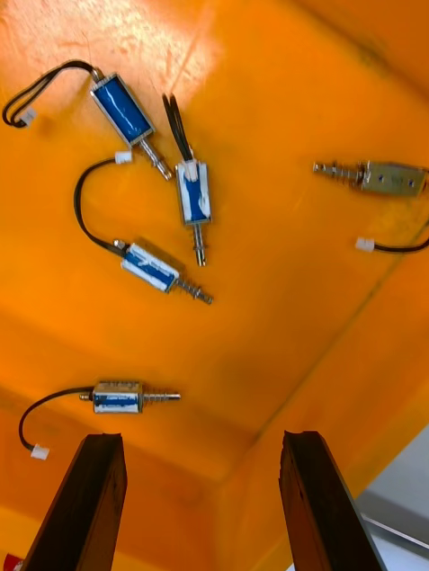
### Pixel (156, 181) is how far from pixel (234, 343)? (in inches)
Just about 4.2 in.

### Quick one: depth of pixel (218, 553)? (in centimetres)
21.5 cm, roughly.

